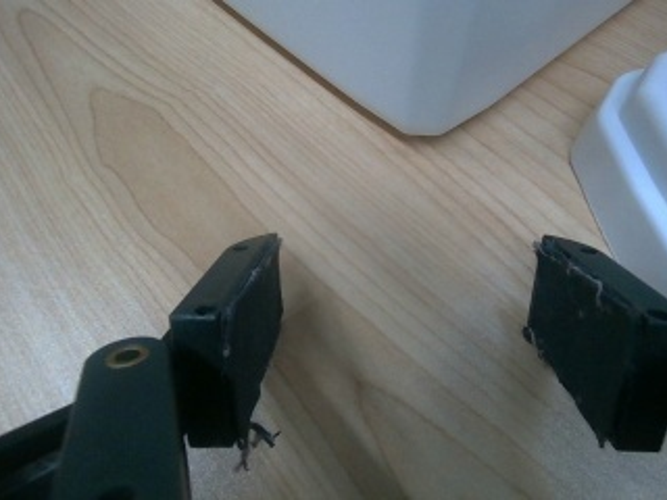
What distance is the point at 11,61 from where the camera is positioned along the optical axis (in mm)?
162

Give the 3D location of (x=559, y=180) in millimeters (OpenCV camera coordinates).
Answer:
(64, -20, 125)

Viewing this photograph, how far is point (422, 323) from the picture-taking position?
106 mm

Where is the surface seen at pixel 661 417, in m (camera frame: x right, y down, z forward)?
(0.049, 0.025, 0.064)

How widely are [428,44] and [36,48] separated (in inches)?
5.64

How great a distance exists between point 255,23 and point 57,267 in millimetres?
102

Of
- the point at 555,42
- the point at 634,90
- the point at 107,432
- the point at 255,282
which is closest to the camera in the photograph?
the point at 107,432

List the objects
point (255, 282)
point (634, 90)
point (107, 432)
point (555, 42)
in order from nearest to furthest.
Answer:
point (107, 432)
point (255, 282)
point (634, 90)
point (555, 42)

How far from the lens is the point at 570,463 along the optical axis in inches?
3.52

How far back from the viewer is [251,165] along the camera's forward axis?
0.437 feet

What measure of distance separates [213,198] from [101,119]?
0.167ft

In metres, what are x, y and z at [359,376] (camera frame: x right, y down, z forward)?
(0.006, 0.028, 0.102)

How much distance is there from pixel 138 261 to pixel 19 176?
5.0cm

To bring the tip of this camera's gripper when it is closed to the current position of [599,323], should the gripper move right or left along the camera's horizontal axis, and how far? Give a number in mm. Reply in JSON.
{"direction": "right", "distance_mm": 26}

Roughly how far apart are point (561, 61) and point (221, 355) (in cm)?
14.8

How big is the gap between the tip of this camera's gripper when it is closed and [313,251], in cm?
2.3

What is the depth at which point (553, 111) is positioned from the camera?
138 mm

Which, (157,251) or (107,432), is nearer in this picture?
(107,432)

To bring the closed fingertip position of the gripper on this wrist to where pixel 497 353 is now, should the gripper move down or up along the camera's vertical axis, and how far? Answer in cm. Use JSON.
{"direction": "down", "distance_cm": 1.7}

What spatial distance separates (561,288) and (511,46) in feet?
0.232

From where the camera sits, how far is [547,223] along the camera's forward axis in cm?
11.8

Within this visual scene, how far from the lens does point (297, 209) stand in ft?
0.410

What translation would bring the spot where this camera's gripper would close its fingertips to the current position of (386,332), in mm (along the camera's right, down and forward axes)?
(-3, 13, -6)

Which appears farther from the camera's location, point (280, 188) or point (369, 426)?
point (280, 188)

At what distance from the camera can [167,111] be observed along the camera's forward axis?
0.146 metres

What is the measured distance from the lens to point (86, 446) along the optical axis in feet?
0.169

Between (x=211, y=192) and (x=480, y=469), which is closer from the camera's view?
(x=480, y=469)
